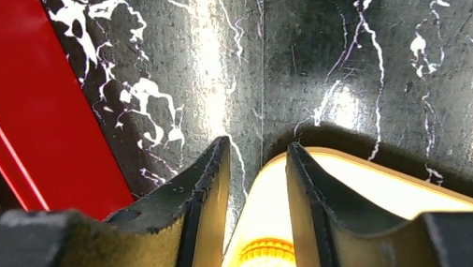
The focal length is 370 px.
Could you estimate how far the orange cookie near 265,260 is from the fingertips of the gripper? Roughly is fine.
10 cm.
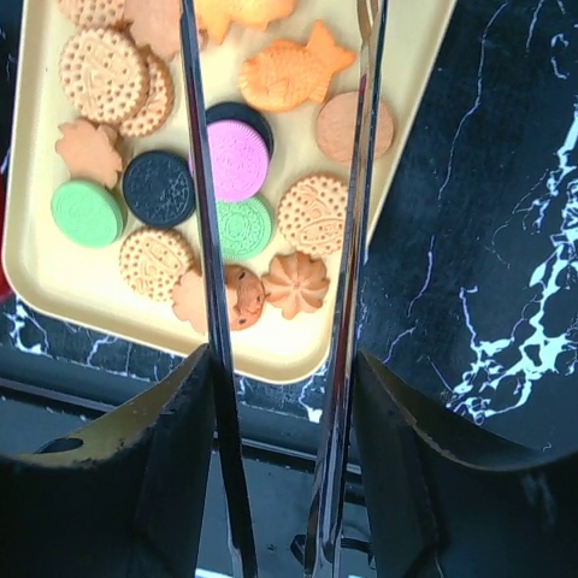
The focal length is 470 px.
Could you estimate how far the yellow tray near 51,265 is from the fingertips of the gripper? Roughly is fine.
23 cm.
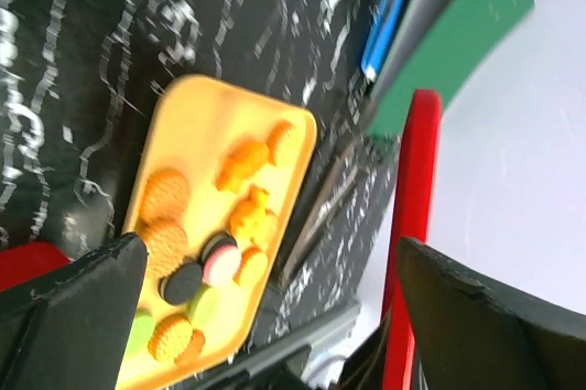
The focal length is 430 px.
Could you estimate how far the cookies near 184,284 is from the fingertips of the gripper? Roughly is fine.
27 cm.
